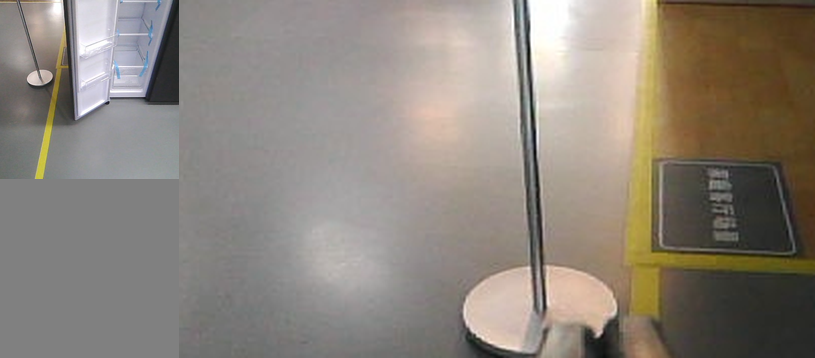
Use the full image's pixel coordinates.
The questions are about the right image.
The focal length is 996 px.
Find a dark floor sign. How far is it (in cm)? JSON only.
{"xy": [725, 209], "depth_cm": 216.5}
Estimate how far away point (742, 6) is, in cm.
360.9
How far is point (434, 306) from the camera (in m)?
1.81
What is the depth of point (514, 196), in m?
2.21
